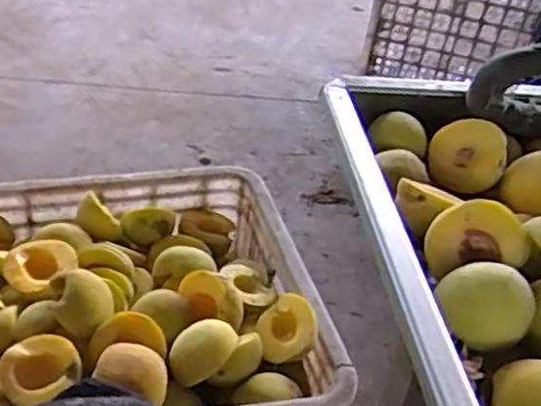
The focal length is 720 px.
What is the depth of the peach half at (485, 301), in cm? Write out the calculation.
Endpoints: (437, 302), (536, 302)
Physical span ≈ 6.5 cm
Apparent span = 536 - 437 = 99 px
Depth = focal length × physical span / apparent span = 720 × 6.5 / 99 = 47.3 cm
